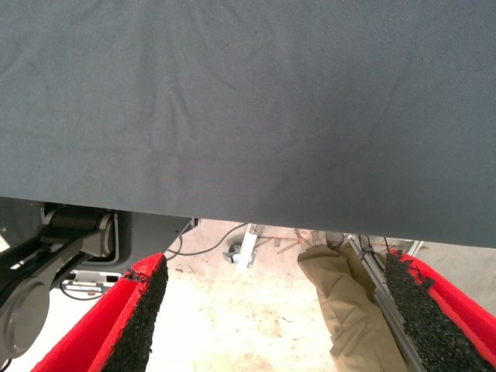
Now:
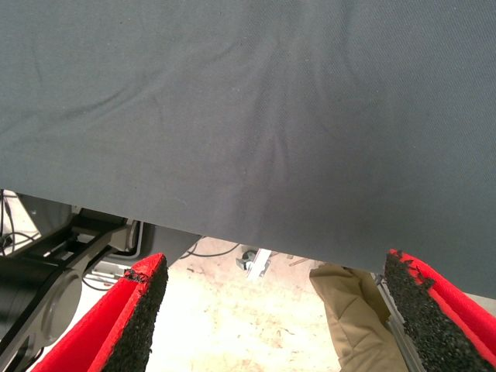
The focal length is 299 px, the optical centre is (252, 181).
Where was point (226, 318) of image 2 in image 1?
[222, 314]
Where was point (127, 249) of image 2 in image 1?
[104, 254]
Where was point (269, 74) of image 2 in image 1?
[148, 25]
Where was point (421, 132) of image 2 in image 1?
[321, 71]
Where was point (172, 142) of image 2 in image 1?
[64, 112]
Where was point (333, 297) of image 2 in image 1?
[321, 276]
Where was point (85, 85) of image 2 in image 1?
out of view
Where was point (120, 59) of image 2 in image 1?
out of view
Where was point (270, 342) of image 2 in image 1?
[269, 332]
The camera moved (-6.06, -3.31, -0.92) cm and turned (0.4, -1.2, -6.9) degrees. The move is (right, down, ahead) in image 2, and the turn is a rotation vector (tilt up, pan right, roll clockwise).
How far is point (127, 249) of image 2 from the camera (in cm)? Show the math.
Same point in image 1: (104, 254)
Lens distortion: small
Corrected for the turn = (104, 254) rotated by (-0.4, 1.2, 6.9) degrees = (104, 238)
Parallax in x = 104 - 127 = -23 px
Pixels from centre = 104 - 252 = -148 px
Depth = (focal length · move right - pixels from centre · move ahead) / parallax = (299 · (-6.06) - (-148) · (-0.92)) / (-23) = (-1811.94 - 136.16) / (-23) = -1948.1 / (-23) = 84.7 cm
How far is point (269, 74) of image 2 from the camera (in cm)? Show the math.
Same point in image 1: (148, 25)
Lens distortion: small
Corrected for the turn = (148, 25) rotated by (-0.4, 1.2, 6.9) degrees = (174, 18)
Parallax in x = 174 - 269 = -95 px
Pixels from centre = 174 - 252 = -78 px
Depth = (focal length · move right - pixels from centre · move ahead) / parallax = (299 · (-6.06) - (-78) · (-0.92)) / (-95) = (-1811.94 - 71.76) / (-95) = -1883.7 / (-95) = 19.8 cm
